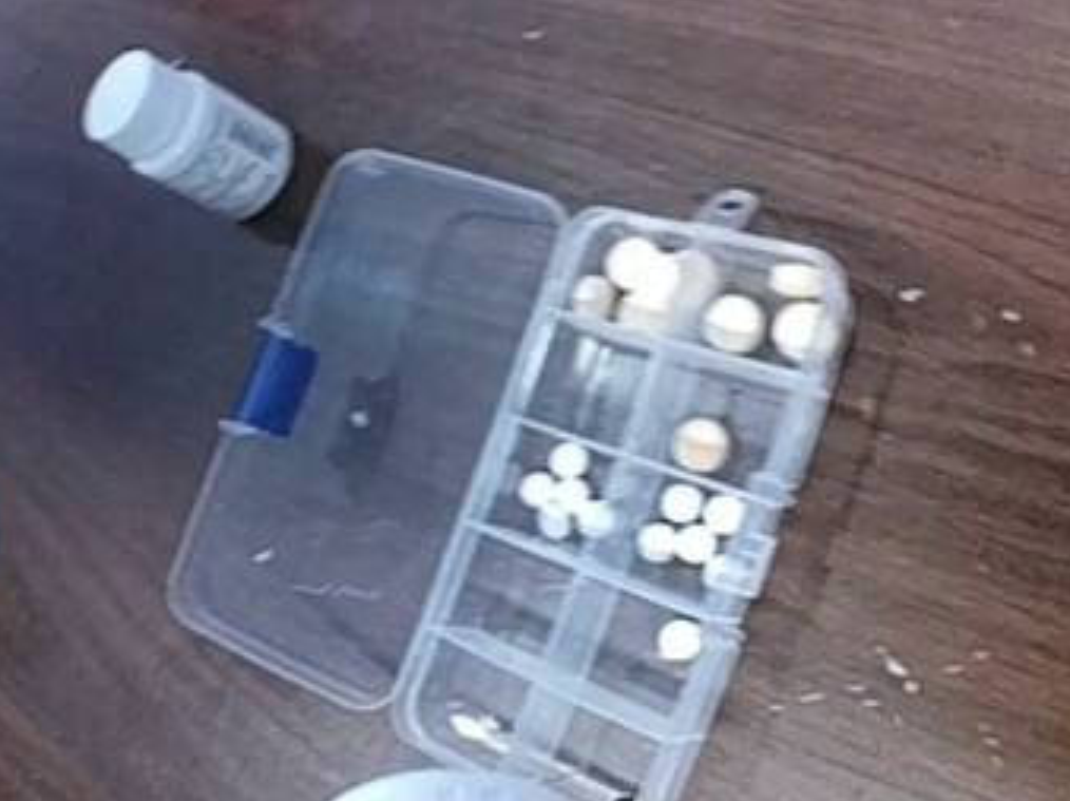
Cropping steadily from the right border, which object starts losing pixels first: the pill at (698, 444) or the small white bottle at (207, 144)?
the pill

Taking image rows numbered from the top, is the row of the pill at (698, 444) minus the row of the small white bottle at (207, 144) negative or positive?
positive

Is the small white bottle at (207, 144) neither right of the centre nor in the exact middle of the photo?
yes

